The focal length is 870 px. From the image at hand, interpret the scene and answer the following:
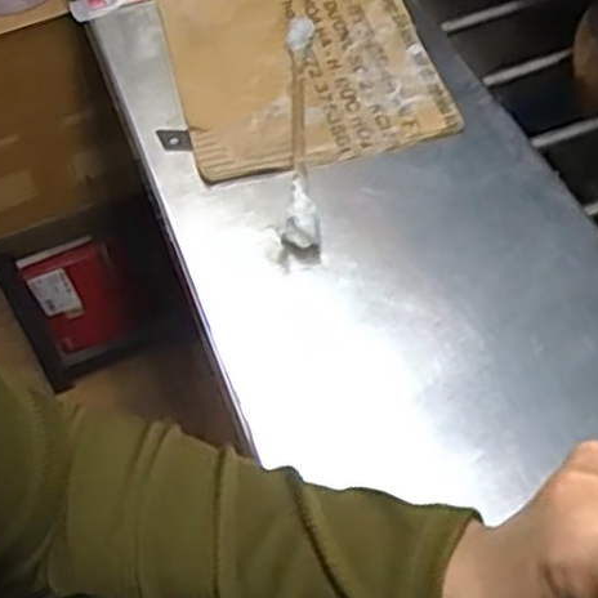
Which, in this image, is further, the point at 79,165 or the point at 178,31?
the point at 79,165

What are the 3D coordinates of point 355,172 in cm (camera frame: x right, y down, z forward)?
(3.6, -8.2, 55.8)

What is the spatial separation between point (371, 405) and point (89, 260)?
2.511ft

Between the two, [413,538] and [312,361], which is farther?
[312,361]

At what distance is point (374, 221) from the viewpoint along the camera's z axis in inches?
21.27

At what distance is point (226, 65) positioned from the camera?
23.81 inches

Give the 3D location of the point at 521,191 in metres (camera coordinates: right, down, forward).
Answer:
(0.137, -0.068, 0.555)

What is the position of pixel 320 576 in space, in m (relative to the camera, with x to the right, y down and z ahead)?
(0.006, 0.096, 0.328)

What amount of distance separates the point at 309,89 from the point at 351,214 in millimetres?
104

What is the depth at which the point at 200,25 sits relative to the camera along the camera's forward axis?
0.64 meters

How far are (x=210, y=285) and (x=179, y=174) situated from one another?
8.6cm

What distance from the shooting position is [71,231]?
107.8 cm

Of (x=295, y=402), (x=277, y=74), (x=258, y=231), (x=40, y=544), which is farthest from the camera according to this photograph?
(x=277, y=74)

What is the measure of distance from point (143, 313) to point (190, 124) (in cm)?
71.7

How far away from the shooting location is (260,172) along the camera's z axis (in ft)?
1.84

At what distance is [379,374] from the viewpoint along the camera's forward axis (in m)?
0.49

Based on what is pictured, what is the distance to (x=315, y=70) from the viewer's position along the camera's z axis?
59.7cm

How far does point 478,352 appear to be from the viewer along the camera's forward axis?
1.627 ft

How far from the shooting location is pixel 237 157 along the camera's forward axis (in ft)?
1.83

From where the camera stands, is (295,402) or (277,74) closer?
(295,402)

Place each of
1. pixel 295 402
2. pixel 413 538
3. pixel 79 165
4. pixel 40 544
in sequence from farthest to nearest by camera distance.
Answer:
1. pixel 79 165
2. pixel 295 402
3. pixel 40 544
4. pixel 413 538

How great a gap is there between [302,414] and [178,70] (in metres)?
0.28

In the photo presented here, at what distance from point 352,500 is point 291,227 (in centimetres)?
20.4
